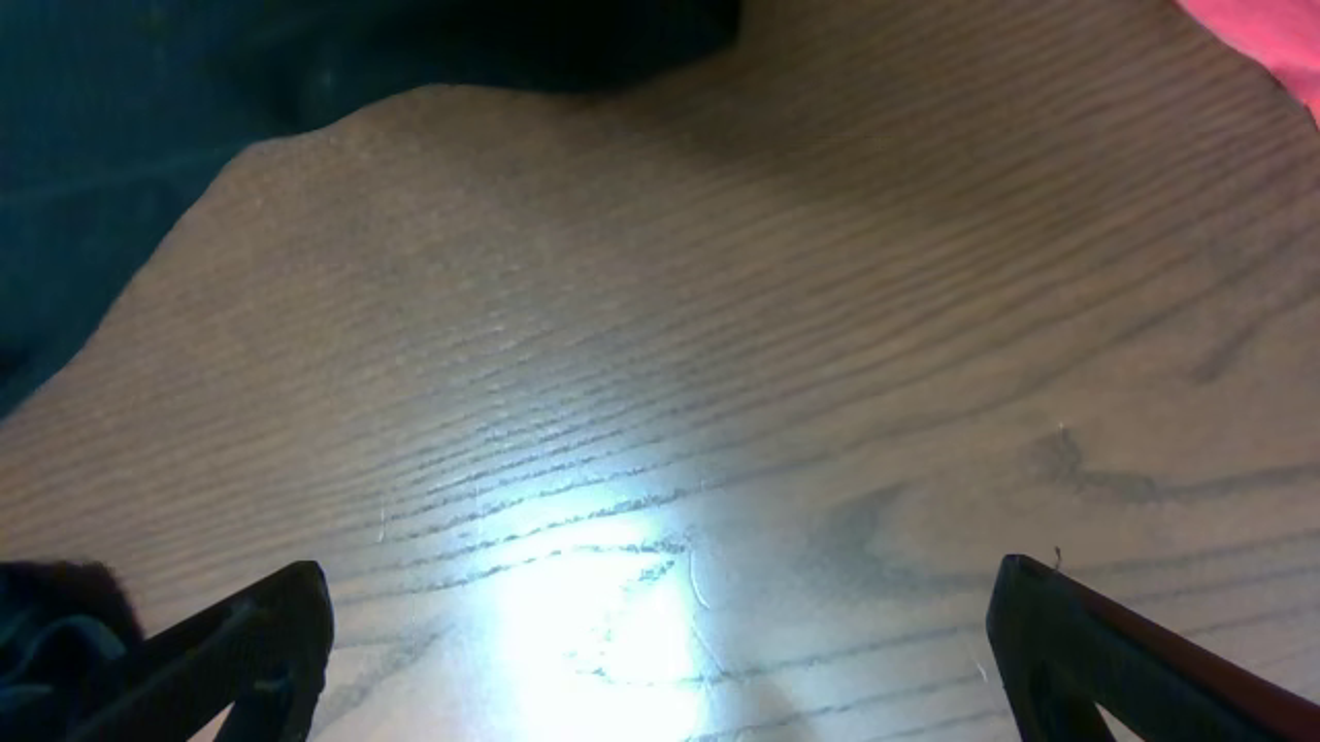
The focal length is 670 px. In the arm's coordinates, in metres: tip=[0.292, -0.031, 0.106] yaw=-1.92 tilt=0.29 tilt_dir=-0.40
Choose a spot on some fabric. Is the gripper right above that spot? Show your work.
Fabric: pixel (153, 83)
Spot straight below the gripper: (650, 424)
Error right in the picture ≈ -0.146 m
Error up in the picture ≈ 0.102 m
Picture right, in the arm's axes = (cos(yaw), sin(yaw)) = (cos(-1.92), sin(-1.92)) = (-0.342, -0.940)
Picture up, in the arm's axes = (-sin(yaw), cos(yaw)) = (0.940, -0.342)
Move = error right × picture right + error up × picture up = -0.146 × (-0.342, -0.940) + 0.102 × (0.940, -0.342) = (0.146, 0.102) m
New position = tip + move = (0.292, -0.031) + (0.146, 0.102) = (0.438, 0.071) m
Length of the move = √(0.146² + 0.102²) = 0.178 m
Lined up (within 0.02 m)? 0.178 ≥ 0.02, so no
